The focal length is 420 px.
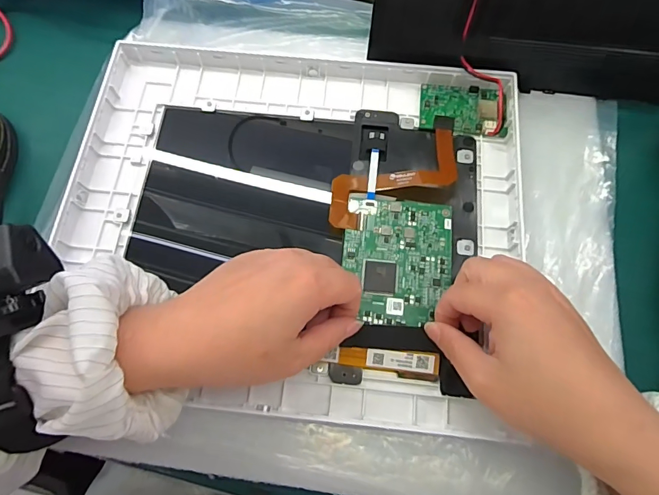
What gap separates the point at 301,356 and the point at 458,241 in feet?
0.445

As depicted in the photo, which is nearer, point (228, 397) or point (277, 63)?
point (228, 397)

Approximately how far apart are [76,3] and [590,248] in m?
0.483

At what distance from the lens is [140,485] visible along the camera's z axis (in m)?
0.420

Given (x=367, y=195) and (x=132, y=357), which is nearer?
(x=132, y=357)

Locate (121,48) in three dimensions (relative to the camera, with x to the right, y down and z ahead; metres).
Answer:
(-0.160, -0.153, 0.326)

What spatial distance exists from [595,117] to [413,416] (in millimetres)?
264

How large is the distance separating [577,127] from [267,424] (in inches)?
12.11

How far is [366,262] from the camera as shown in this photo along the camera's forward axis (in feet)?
0.893

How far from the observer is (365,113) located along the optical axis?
1.040 ft

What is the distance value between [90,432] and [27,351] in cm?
5.0

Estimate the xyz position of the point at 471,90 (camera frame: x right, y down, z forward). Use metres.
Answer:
(0.108, -0.120, 0.323)

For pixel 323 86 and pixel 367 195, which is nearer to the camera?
pixel 367 195

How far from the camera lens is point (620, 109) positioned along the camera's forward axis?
32.8 centimetres

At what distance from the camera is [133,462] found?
247 mm

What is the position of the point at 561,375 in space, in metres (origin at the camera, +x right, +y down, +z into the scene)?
(0.100, 0.055, 0.183)

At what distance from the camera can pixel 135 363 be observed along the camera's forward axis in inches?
7.32

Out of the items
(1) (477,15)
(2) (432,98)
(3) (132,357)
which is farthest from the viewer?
(2) (432,98)

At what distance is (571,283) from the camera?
28.1 centimetres

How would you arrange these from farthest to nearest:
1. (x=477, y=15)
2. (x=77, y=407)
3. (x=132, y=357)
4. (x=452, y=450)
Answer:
1. (x=477, y=15)
2. (x=452, y=450)
3. (x=132, y=357)
4. (x=77, y=407)

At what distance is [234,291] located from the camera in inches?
8.12

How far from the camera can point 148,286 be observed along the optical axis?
22.9 cm

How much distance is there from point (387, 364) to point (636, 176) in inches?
9.41
